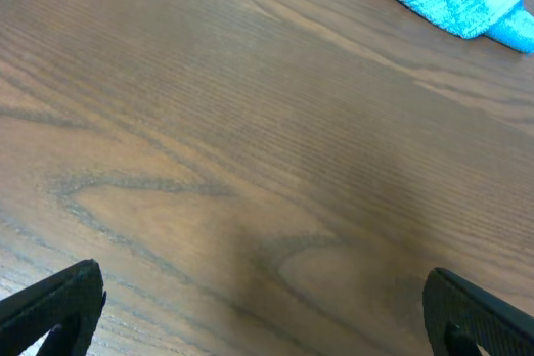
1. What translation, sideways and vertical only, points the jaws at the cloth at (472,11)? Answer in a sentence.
Before approaching the cloth, the arm must first move 21.9 cm to the right and 8.0 cm up.
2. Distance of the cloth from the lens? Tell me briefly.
The camera is separated from the cloth by 34.5 cm.
